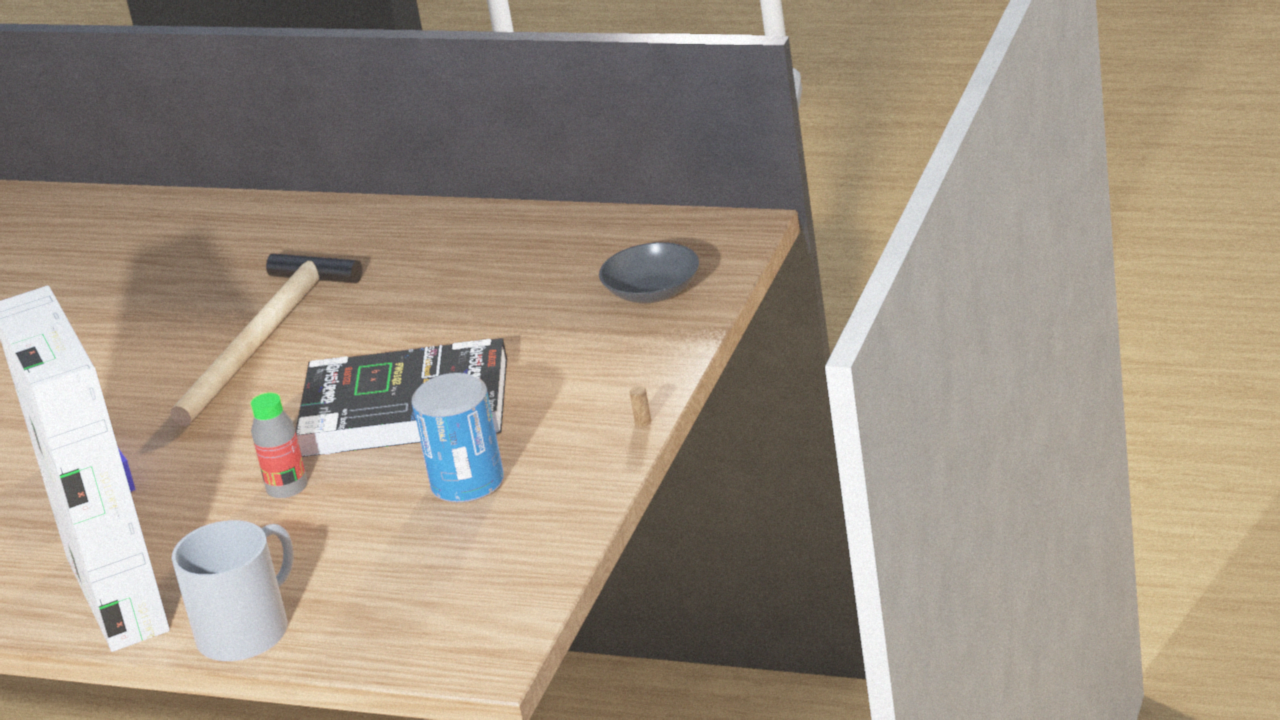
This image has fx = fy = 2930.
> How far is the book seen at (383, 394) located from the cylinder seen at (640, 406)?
About 0.28 metres
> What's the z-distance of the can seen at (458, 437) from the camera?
About 2.85 metres
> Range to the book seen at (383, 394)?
About 3.03 metres
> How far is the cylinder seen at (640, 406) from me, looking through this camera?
About 2.95 metres
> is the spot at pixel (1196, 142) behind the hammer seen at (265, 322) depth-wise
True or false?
True
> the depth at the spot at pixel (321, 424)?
About 3.00 metres
